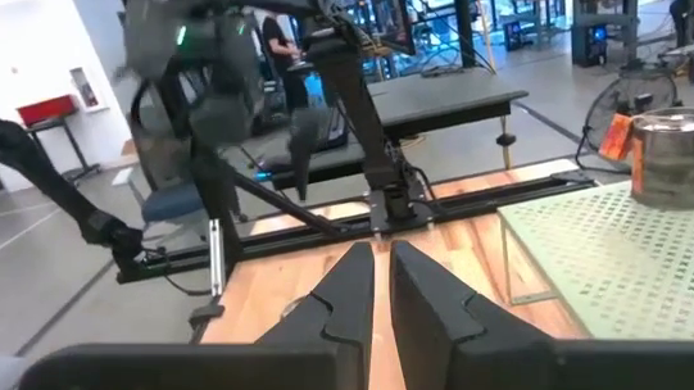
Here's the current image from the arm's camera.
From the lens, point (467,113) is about 1068 mm away.
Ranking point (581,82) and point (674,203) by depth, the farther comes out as point (581,82).
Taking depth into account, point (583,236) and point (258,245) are 637 mm apart.
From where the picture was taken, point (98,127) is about 4393 mm away.
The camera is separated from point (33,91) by 4279 mm.
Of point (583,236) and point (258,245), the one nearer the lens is point (583,236).
